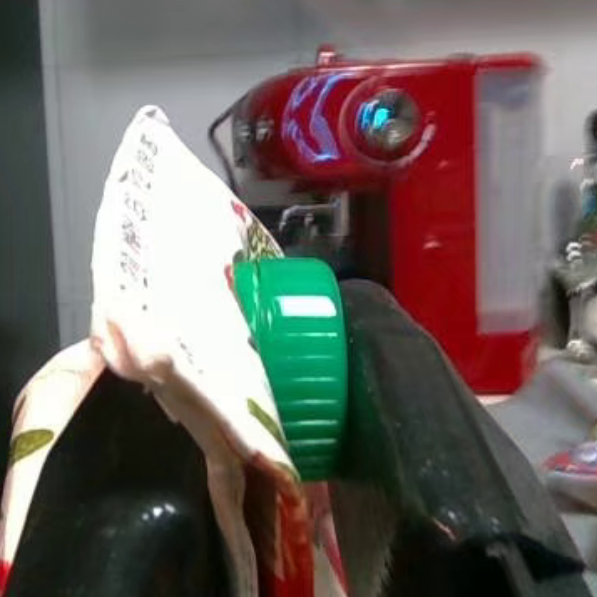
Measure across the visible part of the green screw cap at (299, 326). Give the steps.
True size ~ 2.3 cm
Opposite edges: (277, 259), (339, 446)
Apparent size = sqrt((339 - 277)**2 + (446 - 259)**2) = 197 px
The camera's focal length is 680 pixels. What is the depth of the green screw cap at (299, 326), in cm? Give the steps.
Distance = focal length * true size / apparent size = 680 * 2.3 / 197 = 7.9 cm
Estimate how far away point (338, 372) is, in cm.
7.3
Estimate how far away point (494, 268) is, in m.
0.529
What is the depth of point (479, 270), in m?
0.528
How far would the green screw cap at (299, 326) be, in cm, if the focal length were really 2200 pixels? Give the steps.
Distance = focal length * true size / apparent size = 2200 * 2.3 / 197 = 25.7 cm
